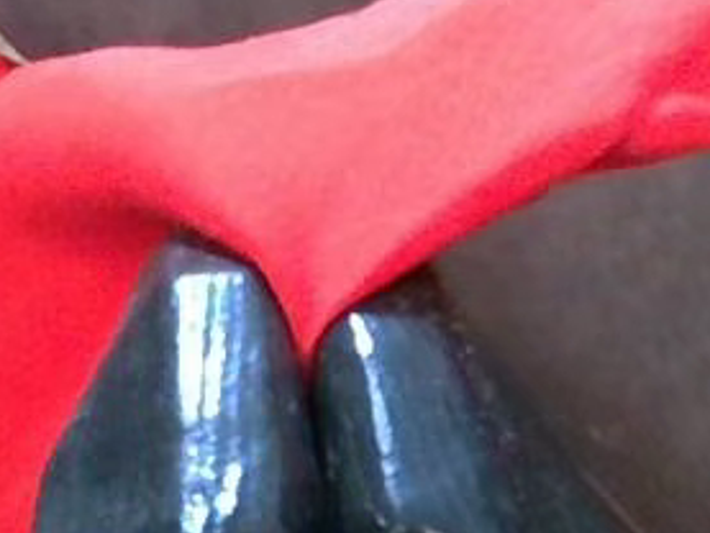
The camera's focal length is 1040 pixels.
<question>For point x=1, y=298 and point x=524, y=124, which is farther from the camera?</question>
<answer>point x=1, y=298</answer>
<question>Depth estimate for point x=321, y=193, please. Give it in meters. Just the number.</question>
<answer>0.073</answer>
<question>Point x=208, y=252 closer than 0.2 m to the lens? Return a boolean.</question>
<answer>True</answer>
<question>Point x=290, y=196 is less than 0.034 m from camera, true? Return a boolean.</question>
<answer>False</answer>
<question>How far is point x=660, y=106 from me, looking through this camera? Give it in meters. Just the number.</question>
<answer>0.074</answer>
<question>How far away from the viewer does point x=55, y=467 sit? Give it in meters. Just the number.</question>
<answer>0.061</answer>
